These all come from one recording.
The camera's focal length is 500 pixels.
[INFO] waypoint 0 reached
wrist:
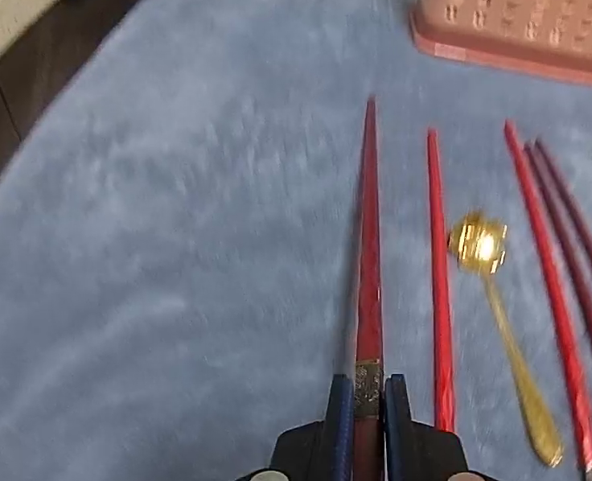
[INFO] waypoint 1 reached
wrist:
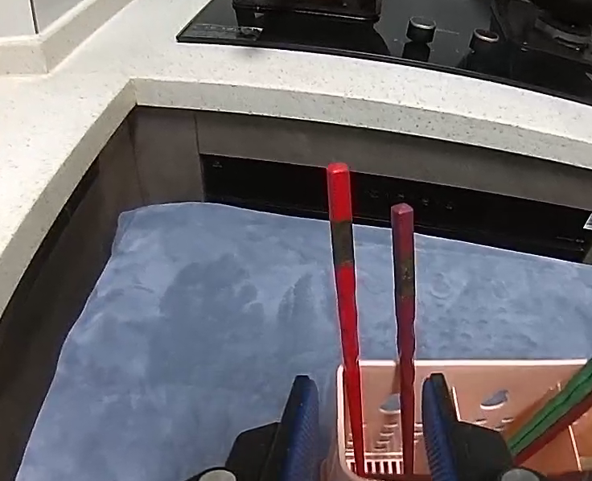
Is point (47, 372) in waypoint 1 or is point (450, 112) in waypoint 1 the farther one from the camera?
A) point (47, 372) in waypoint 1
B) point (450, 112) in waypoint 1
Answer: B) point (450, 112) in waypoint 1
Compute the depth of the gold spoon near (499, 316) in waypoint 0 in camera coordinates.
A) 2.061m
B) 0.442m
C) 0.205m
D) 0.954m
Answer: C) 0.205m
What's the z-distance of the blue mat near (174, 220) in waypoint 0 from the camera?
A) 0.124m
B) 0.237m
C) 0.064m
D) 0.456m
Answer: B) 0.237m
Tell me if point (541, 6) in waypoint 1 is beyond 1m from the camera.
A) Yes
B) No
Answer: B) No
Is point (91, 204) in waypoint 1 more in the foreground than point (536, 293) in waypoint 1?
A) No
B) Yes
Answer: A) No
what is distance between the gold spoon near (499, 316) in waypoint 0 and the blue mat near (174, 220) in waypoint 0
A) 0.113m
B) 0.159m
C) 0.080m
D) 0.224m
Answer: B) 0.159m
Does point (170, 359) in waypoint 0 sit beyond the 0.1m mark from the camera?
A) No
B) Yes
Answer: B) Yes
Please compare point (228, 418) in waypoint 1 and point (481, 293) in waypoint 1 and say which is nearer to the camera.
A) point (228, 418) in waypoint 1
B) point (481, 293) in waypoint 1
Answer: A) point (228, 418) in waypoint 1
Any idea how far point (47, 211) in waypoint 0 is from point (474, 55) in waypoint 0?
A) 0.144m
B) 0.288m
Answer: B) 0.288m
